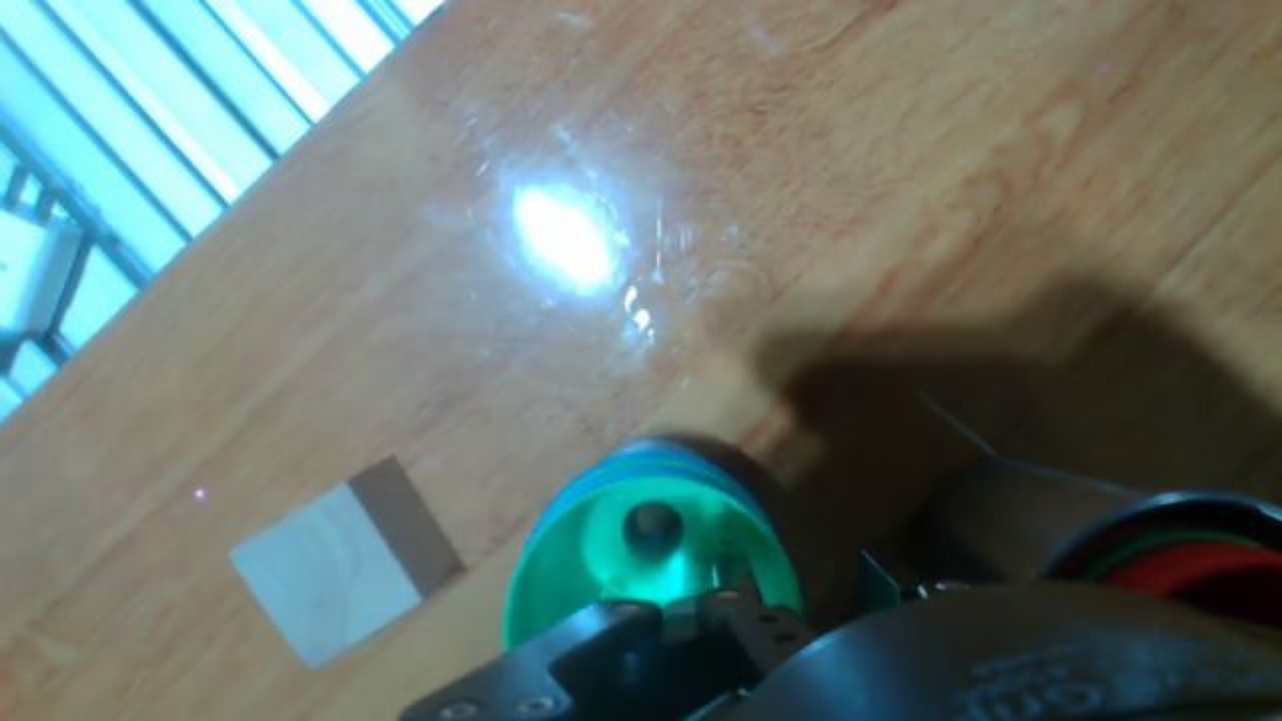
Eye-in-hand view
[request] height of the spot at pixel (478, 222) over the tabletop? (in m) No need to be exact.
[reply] 0.00
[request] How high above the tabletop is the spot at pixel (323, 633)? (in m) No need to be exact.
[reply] 0.05
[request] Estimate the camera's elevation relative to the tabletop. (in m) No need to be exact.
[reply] 0.35
